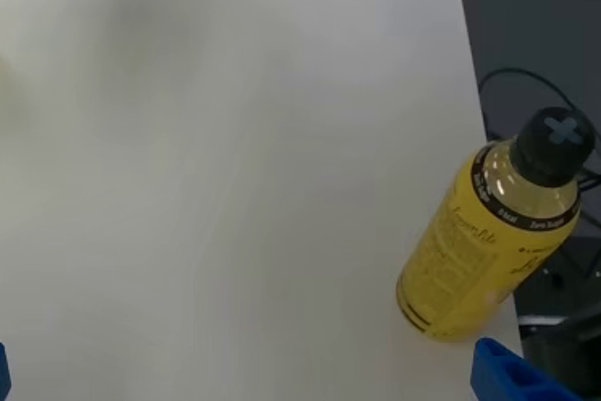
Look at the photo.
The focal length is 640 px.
Held up at the same distance, which would hide a smaller area of the wall behind it, the bottle at 501,215 or the black cap at 553,144? Format: JSON -> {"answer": "the black cap"}
Starting from the centre of the picture, which direction leads away from the black cap at 553,144, left or right? Format: JSON -> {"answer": "left"}
In image coordinates where y increases downward, which object has the smaller y value: the bottle at 501,215 or the black cap at 553,144? Format: JSON -> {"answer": "the black cap"}
